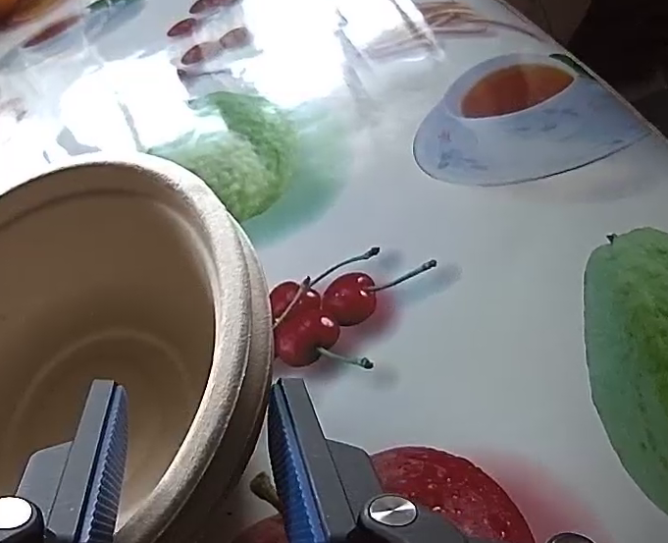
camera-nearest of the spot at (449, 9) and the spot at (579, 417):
the spot at (579, 417)
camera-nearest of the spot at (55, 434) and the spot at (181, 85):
the spot at (55, 434)
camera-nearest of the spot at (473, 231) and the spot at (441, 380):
the spot at (441, 380)
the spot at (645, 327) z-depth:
6.2 inches
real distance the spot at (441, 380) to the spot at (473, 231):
2.0 inches
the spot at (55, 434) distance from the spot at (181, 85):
7.6 inches
